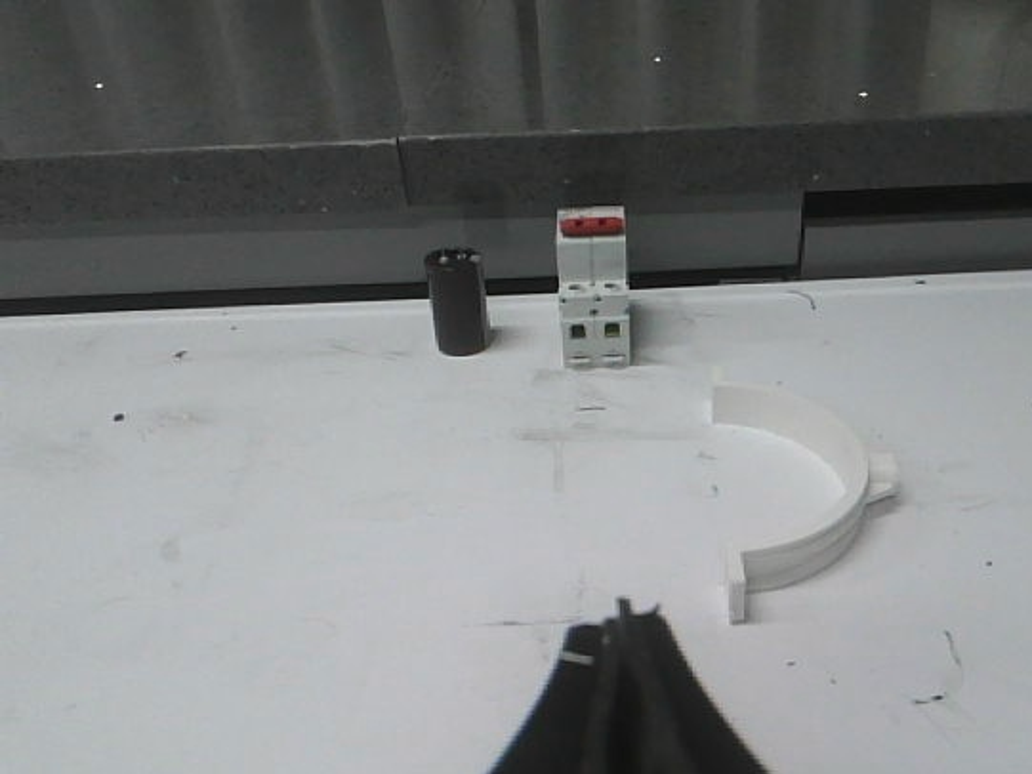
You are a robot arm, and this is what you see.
**Question:** Width across the dark cylinder, please.
**Answer:** 2.8 cm

**Question:** Actual length of the dark cylinder, please.
**Answer:** 5.6 cm

**Question:** Quick one: depth of the white switch?
**Answer:** 46.9 cm

